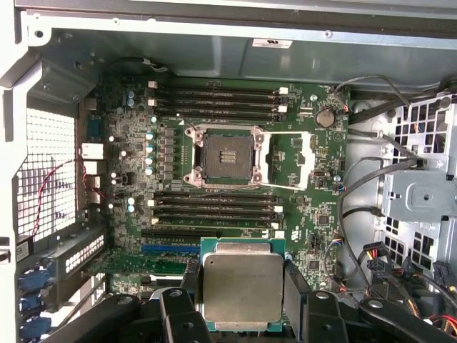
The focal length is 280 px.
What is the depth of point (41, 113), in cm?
24.2
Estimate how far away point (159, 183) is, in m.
0.34
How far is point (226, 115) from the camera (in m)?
0.33
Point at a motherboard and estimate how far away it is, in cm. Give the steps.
Location: (215, 157)
Edges: (104, 184), (341, 182)
Size in the image = √((341 - 104)² + (184 - 182)²) = 237 px
Real size ≈ 28.6 cm
Depth = focal length × real size / size in the image = 280 × 28.6 / 237 = 33.8 cm
